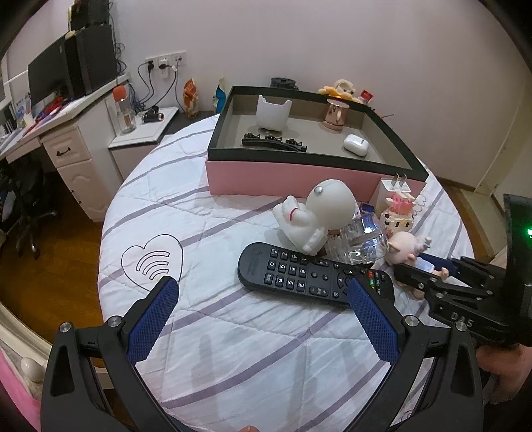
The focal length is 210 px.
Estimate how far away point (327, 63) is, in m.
0.858
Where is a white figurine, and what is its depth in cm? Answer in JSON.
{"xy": [331, 204], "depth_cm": 15.5}
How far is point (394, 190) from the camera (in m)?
0.192
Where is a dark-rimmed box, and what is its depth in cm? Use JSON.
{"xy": [237, 170], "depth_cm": 20.2}
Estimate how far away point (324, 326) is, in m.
0.145
